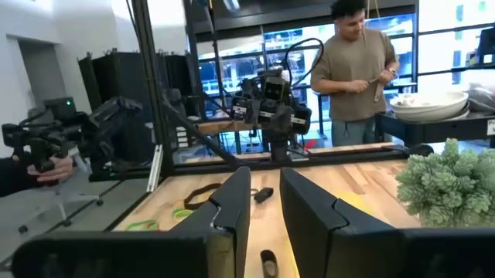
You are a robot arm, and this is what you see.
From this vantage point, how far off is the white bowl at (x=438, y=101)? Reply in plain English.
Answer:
The camera is separated from the white bowl at (x=438, y=101) by 118.9 cm.
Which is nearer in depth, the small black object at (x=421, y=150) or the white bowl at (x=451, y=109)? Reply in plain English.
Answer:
Looking at the small black object at (x=421, y=150) and the white bowl at (x=451, y=109), the camera sits closer to the small black object.
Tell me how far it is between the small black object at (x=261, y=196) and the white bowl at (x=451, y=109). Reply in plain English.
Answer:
The estimated distance from the white bowl at (x=451, y=109) to the small black object at (x=261, y=196) is 109.0 cm.
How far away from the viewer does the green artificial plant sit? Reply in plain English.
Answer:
The estimated depth of the green artificial plant from the camera is 32.0 cm.
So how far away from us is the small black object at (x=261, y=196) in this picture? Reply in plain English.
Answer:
The small black object at (x=261, y=196) appears at a camera distance of 58.4 cm.
